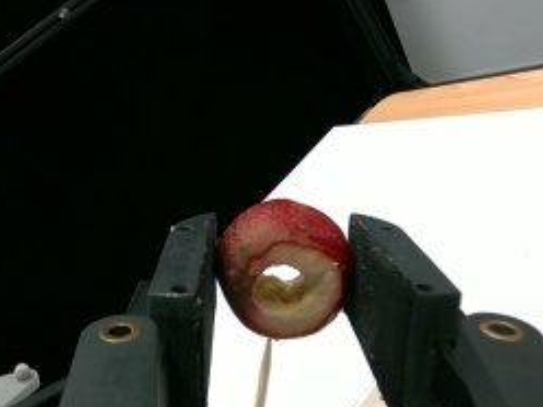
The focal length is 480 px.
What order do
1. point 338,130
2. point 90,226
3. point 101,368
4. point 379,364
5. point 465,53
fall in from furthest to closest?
point 465,53 > point 90,226 > point 338,130 > point 379,364 > point 101,368

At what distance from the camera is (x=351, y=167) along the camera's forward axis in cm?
54.1

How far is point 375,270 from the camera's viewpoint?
0.086 m

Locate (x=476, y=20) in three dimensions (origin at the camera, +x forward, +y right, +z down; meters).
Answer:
(1.552, 0.639, -0.572)

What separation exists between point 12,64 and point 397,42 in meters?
1.162

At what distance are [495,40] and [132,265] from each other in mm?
1311

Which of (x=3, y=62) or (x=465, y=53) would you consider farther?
(x=465, y=53)

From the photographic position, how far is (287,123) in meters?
1.513

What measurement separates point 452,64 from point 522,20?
266 millimetres

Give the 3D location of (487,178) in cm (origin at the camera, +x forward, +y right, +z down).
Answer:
(38.7, 16.9, -1.9)

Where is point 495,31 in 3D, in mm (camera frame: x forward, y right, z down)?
(1538, 693, -532)

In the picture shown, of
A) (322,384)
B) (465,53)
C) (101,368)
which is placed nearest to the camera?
(101,368)

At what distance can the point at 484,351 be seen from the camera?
64 millimetres

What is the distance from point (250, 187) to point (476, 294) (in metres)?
1.185

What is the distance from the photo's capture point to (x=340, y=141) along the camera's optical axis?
2.008 feet

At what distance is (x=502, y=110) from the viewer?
1.588 ft

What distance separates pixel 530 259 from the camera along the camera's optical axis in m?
0.301

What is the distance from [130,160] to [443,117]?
94.4cm

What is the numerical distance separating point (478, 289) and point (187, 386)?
275 millimetres

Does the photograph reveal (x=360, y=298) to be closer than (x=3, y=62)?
Yes

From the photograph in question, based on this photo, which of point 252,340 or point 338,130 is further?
point 338,130

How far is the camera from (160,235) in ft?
4.372

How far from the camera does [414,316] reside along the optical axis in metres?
0.071
